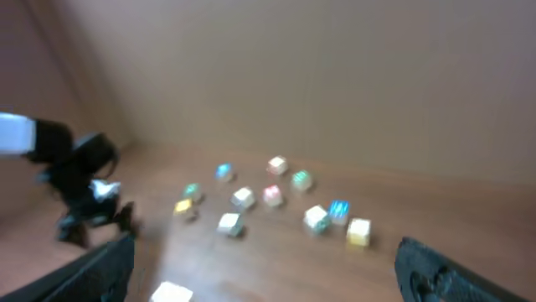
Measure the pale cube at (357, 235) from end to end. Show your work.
Real size ≈ 4.3 cm
Edge pixels: (357, 245), (359, 219)
Size in pixels = √((359 − 357)² + (245 − 219)²) = 26 px
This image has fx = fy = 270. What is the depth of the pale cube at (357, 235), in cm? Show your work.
Distance = focal length × real size ÷ size in pixels = 270 × 4.3 ÷ 26 = 44.7 cm
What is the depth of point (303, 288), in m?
0.410
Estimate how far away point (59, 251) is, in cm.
59.8
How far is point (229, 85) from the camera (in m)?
0.714
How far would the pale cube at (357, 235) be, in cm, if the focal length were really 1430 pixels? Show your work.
Distance = focal length × real size ÷ size in pixels = 1430 × 4.3 ÷ 26 = 236.5 cm
